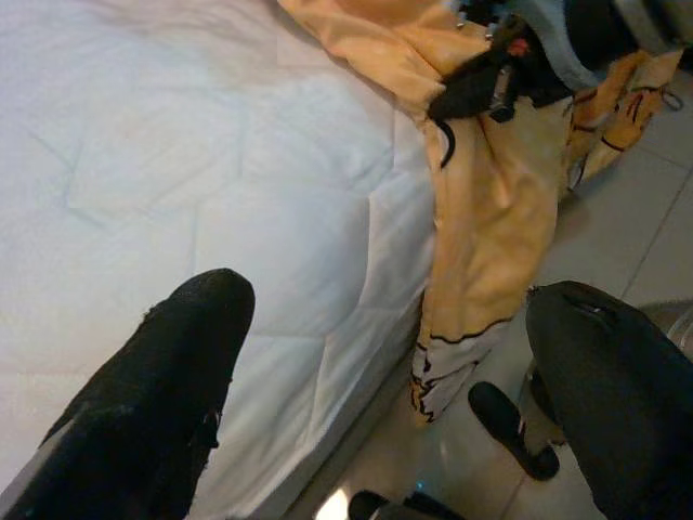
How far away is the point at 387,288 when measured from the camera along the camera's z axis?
34.3cm

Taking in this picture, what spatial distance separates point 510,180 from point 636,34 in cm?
15.6

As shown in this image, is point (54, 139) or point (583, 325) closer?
point (583, 325)

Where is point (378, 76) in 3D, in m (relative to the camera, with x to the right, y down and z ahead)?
(0.021, -0.142, 0.340)

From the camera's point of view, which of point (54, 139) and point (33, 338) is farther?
point (54, 139)

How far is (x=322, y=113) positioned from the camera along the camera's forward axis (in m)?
0.338

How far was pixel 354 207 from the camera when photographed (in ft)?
1.055

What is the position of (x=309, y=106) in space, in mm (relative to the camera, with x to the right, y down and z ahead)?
(-33, -118, 339)

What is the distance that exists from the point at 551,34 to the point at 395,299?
0.680ft

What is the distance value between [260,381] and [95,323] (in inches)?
4.12

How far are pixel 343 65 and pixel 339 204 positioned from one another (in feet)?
0.409

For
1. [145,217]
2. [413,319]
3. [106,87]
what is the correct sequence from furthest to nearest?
[413,319], [106,87], [145,217]

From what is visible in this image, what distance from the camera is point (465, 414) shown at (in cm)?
82.7

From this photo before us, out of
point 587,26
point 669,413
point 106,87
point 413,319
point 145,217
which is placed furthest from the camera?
point 413,319

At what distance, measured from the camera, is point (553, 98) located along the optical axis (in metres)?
0.267

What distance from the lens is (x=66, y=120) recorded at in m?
0.331

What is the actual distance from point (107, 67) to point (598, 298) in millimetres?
401

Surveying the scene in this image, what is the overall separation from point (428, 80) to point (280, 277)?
18.4cm

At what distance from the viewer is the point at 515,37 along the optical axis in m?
0.247

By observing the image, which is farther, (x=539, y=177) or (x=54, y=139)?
(x=539, y=177)

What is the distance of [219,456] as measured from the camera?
0.912 ft

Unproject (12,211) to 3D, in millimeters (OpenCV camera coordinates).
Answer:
(-228, -33, 295)

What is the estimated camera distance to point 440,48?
333 mm
